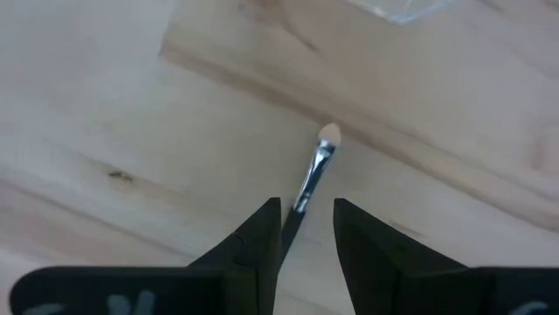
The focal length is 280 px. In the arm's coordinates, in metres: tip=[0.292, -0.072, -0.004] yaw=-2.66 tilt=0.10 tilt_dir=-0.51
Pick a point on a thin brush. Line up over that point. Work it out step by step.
Thin brush: at (314, 166)
Where the gripper would land: (306, 196)
Offset right in the image ≈ 0.003 m
Offset up in the image ≈ 0.013 m
Image right, in the arm's axes = (cos(yaw), sin(yaw)) = (cos(-2.66), sin(-2.66)) = (-0.886, -0.463)
Image up, in the arm's axes = (-sin(yaw), cos(yaw)) = (0.463, -0.886)
Move = offset right × image right + offset up × image up = 0.003 × (-0.886, -0.463) + 0.013 × (0.463, -0.886) = (0.003, -0.013) m
New position = tip + move = (0.292, -0.072) + (0.003, -0.013) = (0.295, -0.085) m
Distance to move = √(0.003² + (-0.013)²) = 0.013 m
Already lined up (within 0.02 m)? 0.013 < 0.02, so yes
